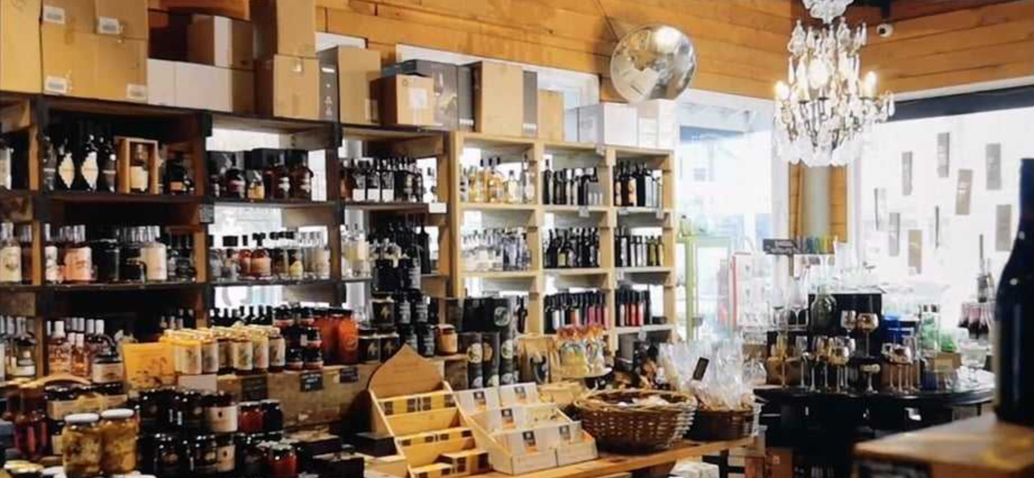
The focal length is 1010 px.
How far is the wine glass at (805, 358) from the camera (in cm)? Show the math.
Endpoints: (805, 335), (809, 388)
Actual span ≈ 22.3 cm
Apparent span = sqrt((809 - 805)^2 + (388 - 335)^2) = 53 px
Depth = focal length * actual span / apparent span = 1010 * 22.3 / 53 = 425.0 cm
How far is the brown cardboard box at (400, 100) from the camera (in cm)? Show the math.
Endpoints: (375, 98), (435, 98)
Actual span ≈ 27.2 cm
Apparent span = 435 - 375 = 60 px
Depth = focal length * actual span / apparent span = 1010 * 27.2 / 60 = 457.9 cm
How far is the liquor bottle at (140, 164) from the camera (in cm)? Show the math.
Endpoints: (138, 143), (139, 193)
Actual span ≈ 18.9 cm
Apparent span = sqrt((139 - 138)^2 + (193 - 143)^2) = 50 px
Depth = focal length * actual span / apparent span = 1010 * 18.9 / 50 = 381.8 cm
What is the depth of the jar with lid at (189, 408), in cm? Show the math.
Endpoints: (189, 390), (189, 430)
Actual span ≈ 9.7 cm
Apparent span = 430 - 390 = 40 px
Depth = focal length * actual span / apparent span = 1010 * 9.7 / 40 = 244.9 cm
